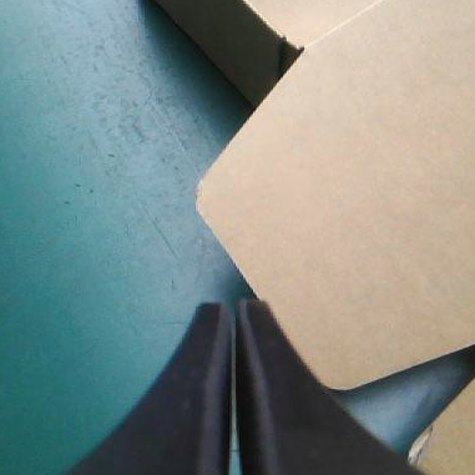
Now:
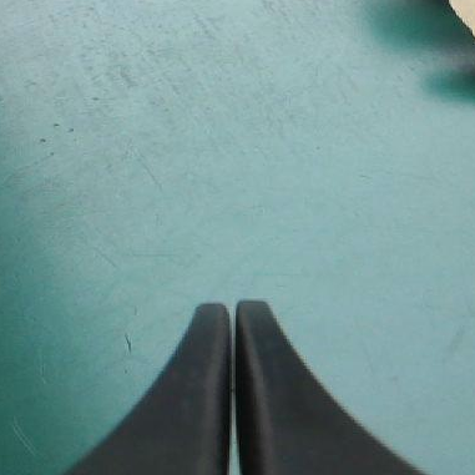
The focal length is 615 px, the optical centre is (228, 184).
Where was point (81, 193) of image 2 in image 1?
[105, 260]
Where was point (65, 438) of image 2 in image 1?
out of view
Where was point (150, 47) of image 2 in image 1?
[158, 94]
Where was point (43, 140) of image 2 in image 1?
[66, 202]
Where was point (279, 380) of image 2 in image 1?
on the gripper
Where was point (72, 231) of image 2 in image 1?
[100, 298]
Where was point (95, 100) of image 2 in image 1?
[110, 157]
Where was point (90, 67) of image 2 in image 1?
[104, 119]
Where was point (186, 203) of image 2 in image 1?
[196, 270]
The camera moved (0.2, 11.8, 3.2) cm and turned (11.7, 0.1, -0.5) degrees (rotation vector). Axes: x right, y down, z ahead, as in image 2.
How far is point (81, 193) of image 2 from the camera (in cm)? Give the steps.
In image 1: (105, 260)
Lens distortion: small
With the camera's turn undone = (105, 260) rotated by (-11.7, -0.1, 0.5) degrees = (97, 392)
Parallax in y = 392 - 193 = 199 px
Pixels from centre = 392 - 184 = 208 px
Depth = (focal length * move down - pixels from centre * move ahead) / parallax = (615 * 11.8 - 208 * 3.2) / 199 = (7257 - 665.6) / 199 = 6591.4 / 199 = 33.1 cm
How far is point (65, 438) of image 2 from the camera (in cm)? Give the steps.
In image 1: out of view, so can't triangulate
Estimated depth ~ 25.2 cm
